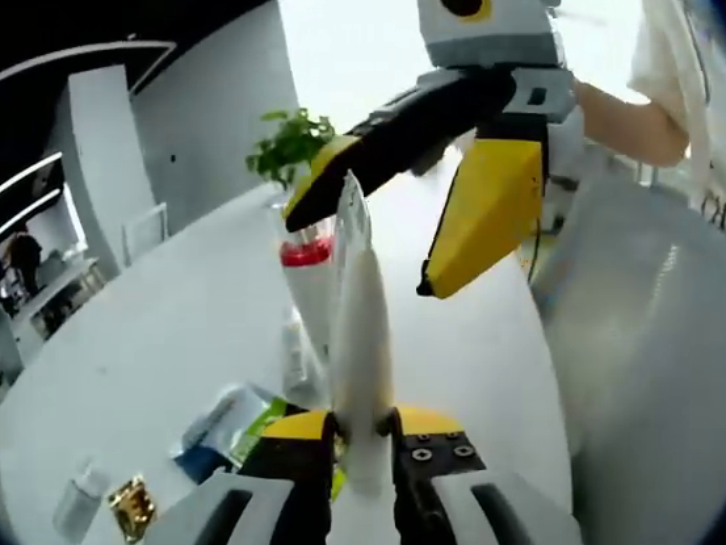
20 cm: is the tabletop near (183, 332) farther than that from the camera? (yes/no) yes
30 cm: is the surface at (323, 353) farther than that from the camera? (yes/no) no
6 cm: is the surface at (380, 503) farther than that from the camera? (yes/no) yes
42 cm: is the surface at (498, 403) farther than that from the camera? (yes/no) no
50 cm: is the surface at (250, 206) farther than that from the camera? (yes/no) yes
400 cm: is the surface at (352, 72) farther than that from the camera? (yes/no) no
